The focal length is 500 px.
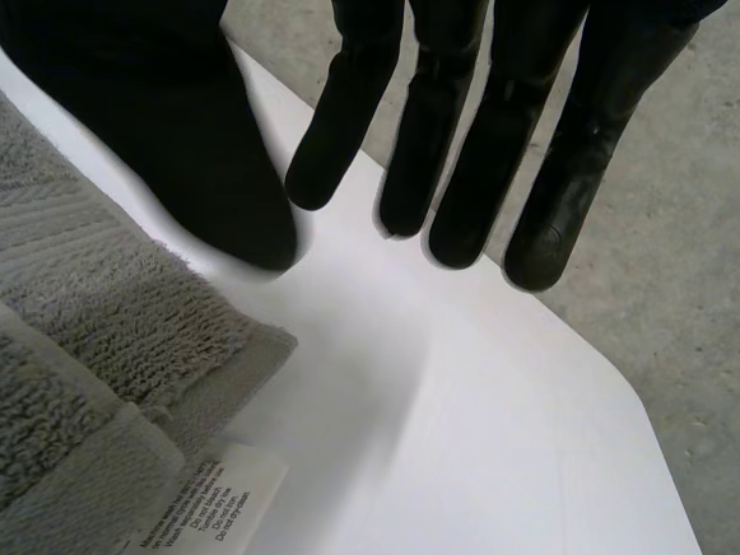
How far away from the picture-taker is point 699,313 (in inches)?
18.65

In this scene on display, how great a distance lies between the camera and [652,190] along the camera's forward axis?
1.482 feet

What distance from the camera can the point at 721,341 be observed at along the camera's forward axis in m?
0.476

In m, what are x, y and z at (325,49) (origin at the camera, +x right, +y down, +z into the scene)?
(-0.044, -0.225, 0.494)

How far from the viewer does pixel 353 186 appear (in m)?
0.421

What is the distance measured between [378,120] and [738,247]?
1.158ft

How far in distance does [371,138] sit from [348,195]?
13.4cm

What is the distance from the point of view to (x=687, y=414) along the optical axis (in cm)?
50.7

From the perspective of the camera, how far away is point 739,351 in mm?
474

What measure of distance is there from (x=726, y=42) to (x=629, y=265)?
199 mm

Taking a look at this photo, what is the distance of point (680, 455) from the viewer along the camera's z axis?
1.716 ft

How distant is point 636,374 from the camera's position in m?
0.509

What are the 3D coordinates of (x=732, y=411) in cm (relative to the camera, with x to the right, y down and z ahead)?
(36.3, 13.4, 49.3)

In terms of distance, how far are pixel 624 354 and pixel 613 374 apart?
0.037m

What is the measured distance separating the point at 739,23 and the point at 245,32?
44.1cm

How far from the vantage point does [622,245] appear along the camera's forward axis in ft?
1.555

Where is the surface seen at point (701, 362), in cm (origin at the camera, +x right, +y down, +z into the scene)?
(32.6, 8.3, 48.7)

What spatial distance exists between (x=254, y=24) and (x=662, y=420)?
23.06 inches
